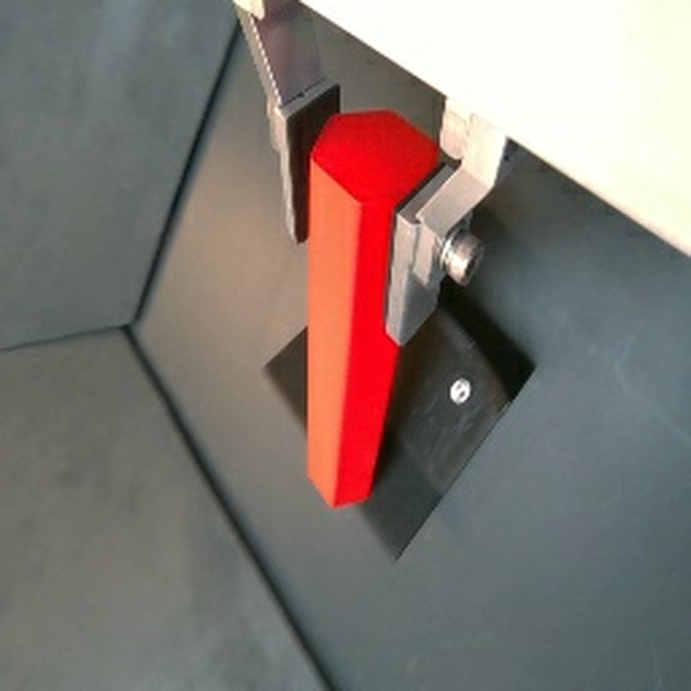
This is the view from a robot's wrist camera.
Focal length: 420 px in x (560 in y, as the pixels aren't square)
What distance separates the surface at (71, 133) from the camera?
32.2 cm
Which is closest to the camera between the surface at (182, 465) and the surface at (309, 179)?
The surface at (309, 179)
For this photo, is the surface at (130, 273) or the surface at (327, 638) closer to the camera?
The surface at (327, 638)
Where along the depth axis is the surface at (246, 219), counting from the camera?
31.7 cm
Tell me how far into the scene the surface at (20, 184) sits, measured from the camera.
33.6 cm
